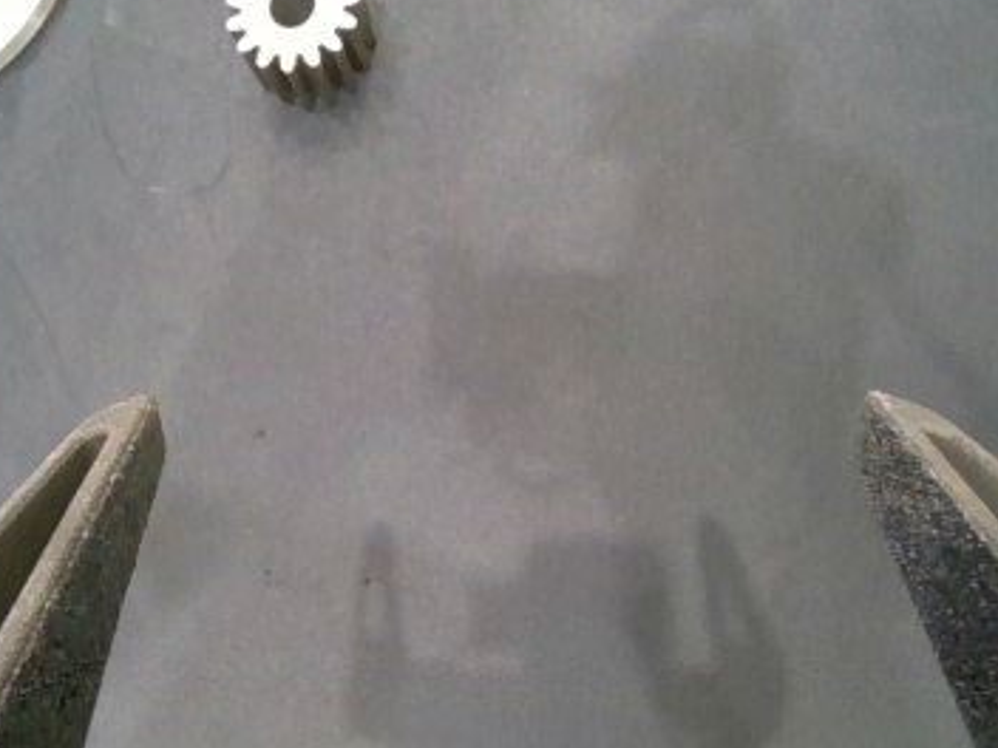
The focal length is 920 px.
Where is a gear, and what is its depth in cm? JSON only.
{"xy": [301, 24], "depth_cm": 28.6}
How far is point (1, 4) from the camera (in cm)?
31.0
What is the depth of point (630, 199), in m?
0.29
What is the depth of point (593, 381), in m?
0.28
